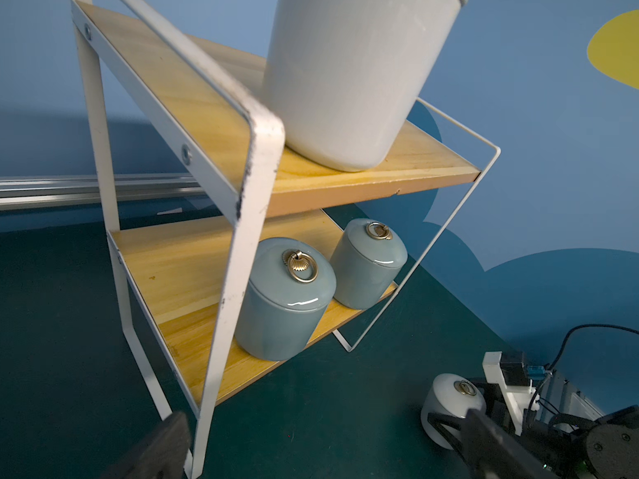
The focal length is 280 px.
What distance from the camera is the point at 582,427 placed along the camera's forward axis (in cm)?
30.9

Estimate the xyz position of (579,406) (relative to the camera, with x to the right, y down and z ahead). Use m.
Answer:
(0.582, 0.347, 0.585)

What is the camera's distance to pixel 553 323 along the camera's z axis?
0.647m

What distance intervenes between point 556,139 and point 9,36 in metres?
0.893

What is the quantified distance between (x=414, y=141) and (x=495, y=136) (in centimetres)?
53.9

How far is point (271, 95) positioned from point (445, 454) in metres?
0.502

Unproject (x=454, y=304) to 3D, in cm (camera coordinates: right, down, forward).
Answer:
(33.9, 15.6, 68.3)

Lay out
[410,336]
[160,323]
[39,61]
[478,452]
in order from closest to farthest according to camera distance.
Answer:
[478,452]
[160,323]
[39,61]
[410,336]

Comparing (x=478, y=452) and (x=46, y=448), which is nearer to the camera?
(x=478, y=452)

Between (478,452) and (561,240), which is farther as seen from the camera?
(561,240)

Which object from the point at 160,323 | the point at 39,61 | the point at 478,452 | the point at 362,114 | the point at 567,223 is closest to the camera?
the point at 478,452

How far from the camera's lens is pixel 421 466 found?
373mm

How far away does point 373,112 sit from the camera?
4.67 inches

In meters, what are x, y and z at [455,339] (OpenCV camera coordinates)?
(0.297, 0.206, 0.588)

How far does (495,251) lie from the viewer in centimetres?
70.5

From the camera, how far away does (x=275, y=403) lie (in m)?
0.362

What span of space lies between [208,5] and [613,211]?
814 millimetres

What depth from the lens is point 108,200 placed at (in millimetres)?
256

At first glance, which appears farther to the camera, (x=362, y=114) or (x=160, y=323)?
(x=160, y=323)

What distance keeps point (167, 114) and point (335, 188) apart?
0.074 metres

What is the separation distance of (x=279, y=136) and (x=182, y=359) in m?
0.198

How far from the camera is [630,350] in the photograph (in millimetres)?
562

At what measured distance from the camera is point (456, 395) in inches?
15.09
